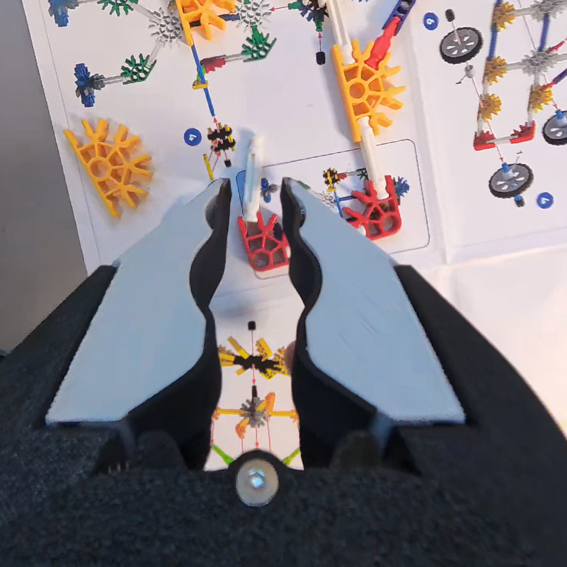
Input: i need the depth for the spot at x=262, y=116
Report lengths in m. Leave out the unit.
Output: 0.149
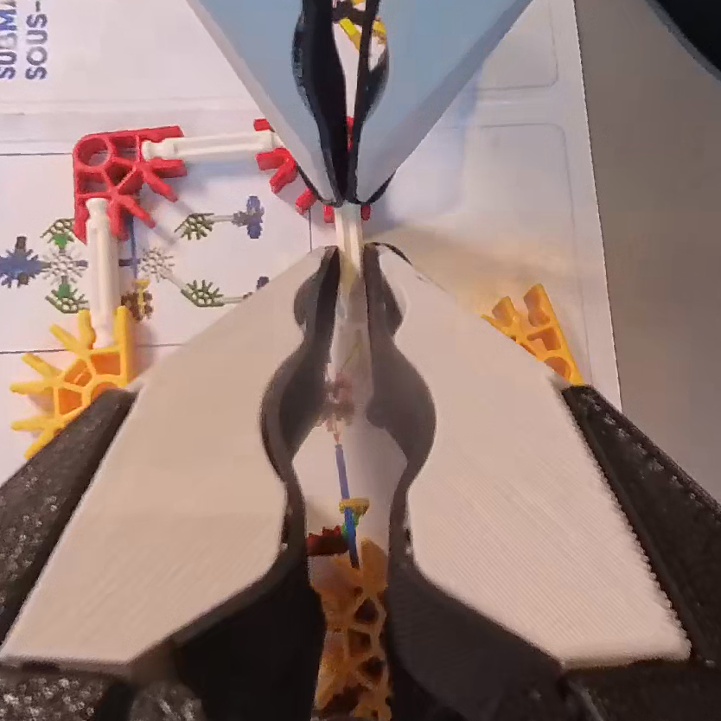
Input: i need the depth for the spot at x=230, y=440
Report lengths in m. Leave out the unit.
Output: 0.088
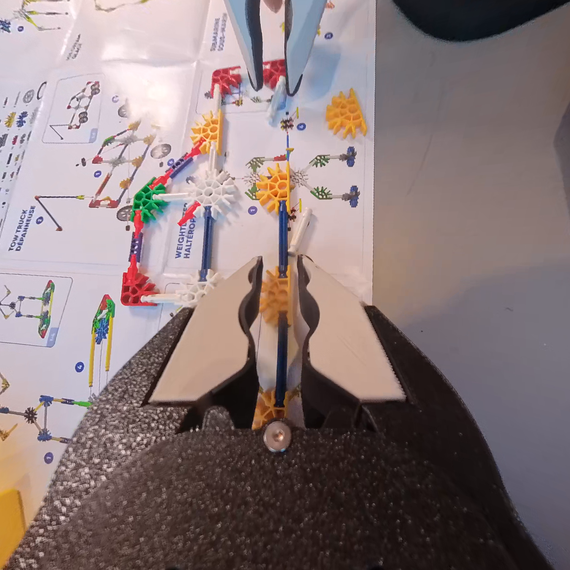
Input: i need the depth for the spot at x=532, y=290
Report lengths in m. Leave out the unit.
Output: 0.135
